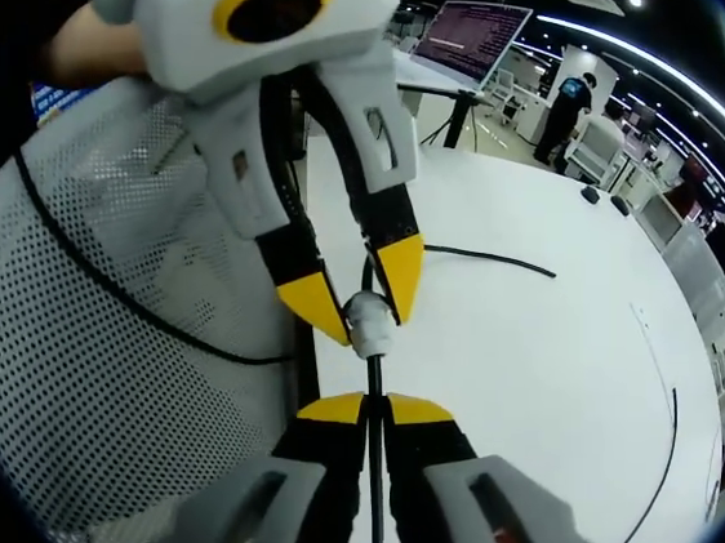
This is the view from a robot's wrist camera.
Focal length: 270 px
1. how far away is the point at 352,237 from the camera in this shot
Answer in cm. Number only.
32.0
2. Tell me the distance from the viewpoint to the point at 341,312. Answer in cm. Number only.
12.1
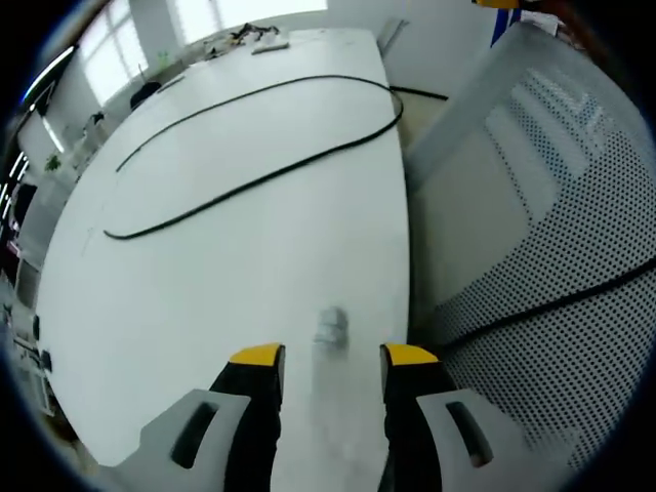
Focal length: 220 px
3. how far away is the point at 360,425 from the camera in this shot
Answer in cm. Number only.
12.8
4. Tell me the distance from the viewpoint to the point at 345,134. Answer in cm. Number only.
26.8
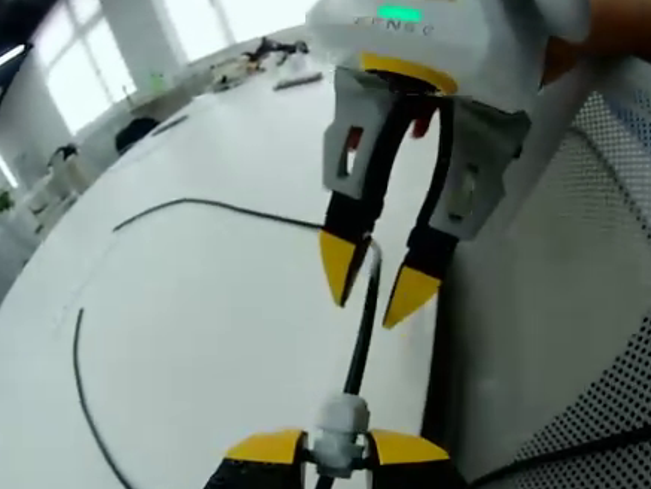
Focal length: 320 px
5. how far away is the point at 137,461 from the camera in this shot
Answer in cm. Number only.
20.5
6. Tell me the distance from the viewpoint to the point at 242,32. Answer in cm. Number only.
188.9
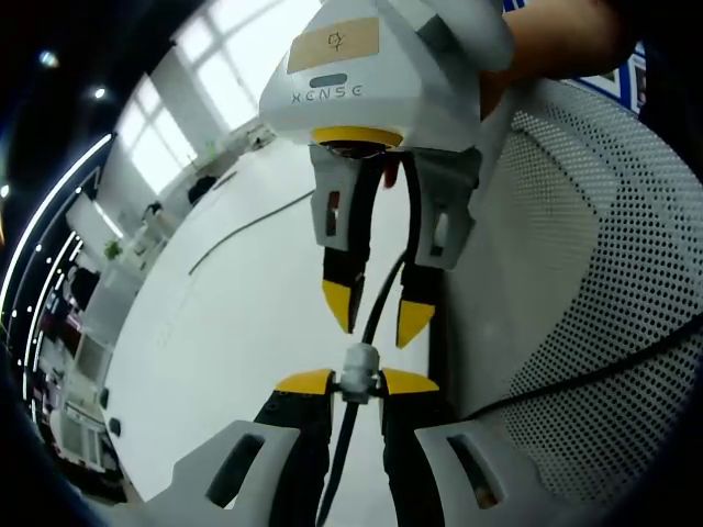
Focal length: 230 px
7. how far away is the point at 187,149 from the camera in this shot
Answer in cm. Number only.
203.2
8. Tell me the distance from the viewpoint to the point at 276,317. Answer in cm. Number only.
32.7
